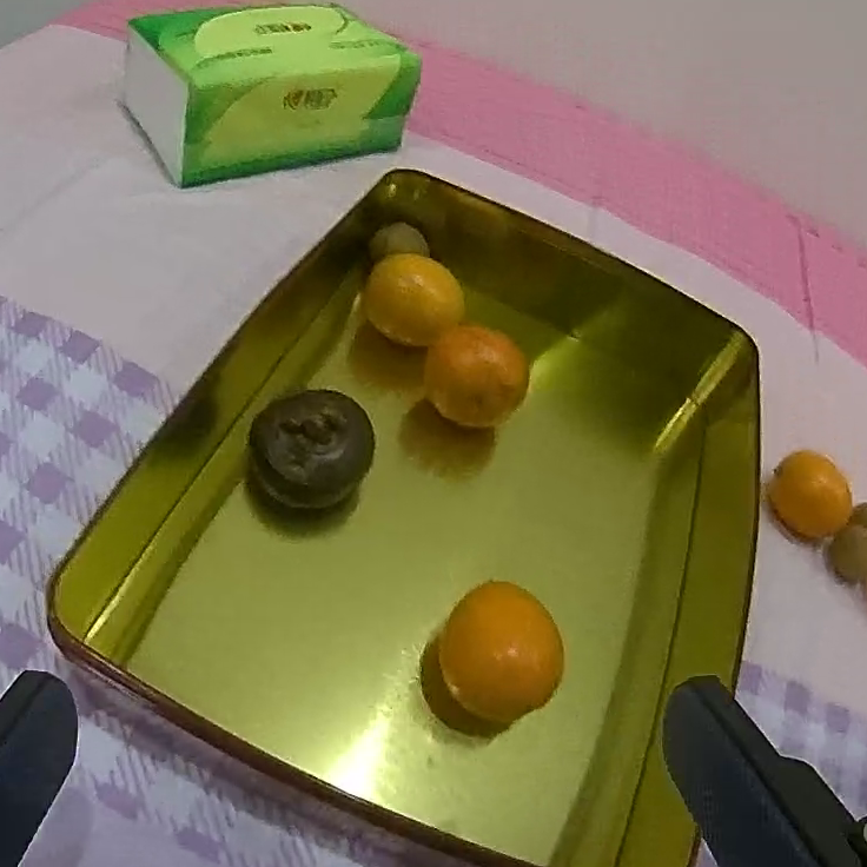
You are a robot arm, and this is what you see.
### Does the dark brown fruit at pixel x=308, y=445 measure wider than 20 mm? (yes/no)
Yes.

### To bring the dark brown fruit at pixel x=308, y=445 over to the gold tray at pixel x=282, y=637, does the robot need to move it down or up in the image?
Down.

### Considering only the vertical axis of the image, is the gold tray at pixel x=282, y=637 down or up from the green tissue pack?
Down.

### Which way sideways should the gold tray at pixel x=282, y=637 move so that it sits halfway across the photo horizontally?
Right.

